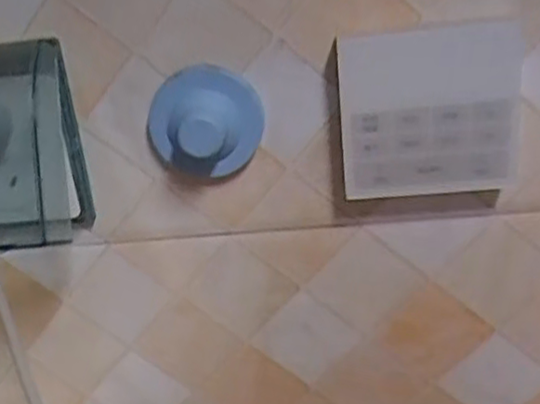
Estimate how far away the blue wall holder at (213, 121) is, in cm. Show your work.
Edges: (147, 121), (265, 121)
Physical span ~ 6.3 cm
Span in the image = 265 - 147 = 118 px
Focal length ~ 740 px
Distance from the camera = focal length * physical span / span in the image = 740 * 6.3 / 118 = 39.5 cm
